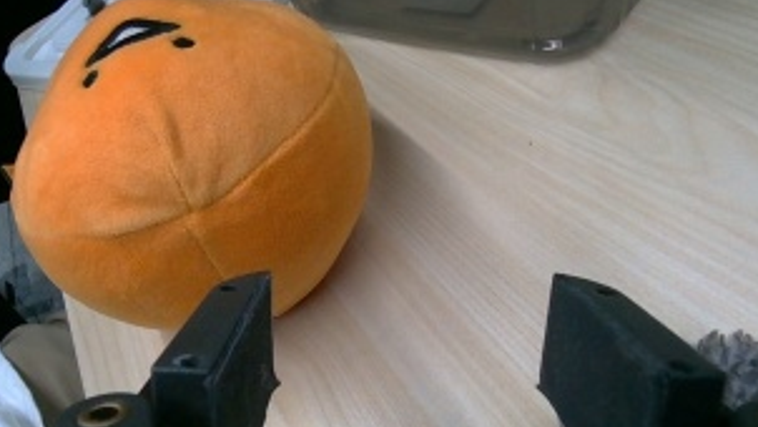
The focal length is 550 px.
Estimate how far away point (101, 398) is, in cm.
6.9
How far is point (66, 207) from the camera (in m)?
0.145
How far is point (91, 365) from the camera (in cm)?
22.7
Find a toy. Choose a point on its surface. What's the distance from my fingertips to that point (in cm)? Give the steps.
Where the fingertips would meet: pixel (399, 303), depth: about 11.2 cm
Toy: pixel (194, 146), depth: about 14.2 cm
Ahead = object depth - fingertip depth = 14.2 - 11.2 = 3.0 cm
Right of the fingertips: about -5.1 cm
Down from the fingertips: about -3.9 cm
Straight-line distance = sqrt(ahead^2 + right^2 + down^2) = sqrt(3.0^2 + (-5.1)^2 + (-3.9)^2) = 7.1 cm
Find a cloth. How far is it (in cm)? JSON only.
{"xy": [751, 378], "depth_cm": 8.9}
